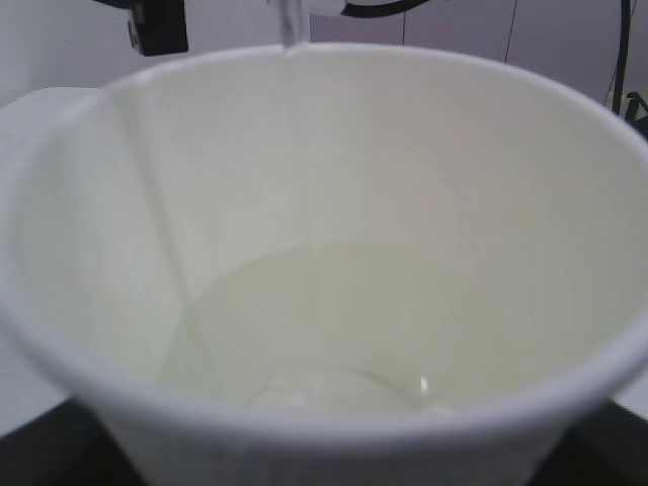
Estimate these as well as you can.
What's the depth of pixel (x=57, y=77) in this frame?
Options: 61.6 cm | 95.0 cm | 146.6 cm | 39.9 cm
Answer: 61.6 cm
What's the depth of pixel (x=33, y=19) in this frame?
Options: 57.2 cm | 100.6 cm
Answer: 57.2 cm
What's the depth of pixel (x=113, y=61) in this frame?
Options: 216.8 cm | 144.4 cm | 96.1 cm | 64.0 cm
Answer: 64.0 cm
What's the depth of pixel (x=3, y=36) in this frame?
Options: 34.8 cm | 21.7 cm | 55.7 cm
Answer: 55.7 cm
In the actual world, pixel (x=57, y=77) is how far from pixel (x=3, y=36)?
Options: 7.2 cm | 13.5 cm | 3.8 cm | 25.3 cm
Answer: 7.2 cm
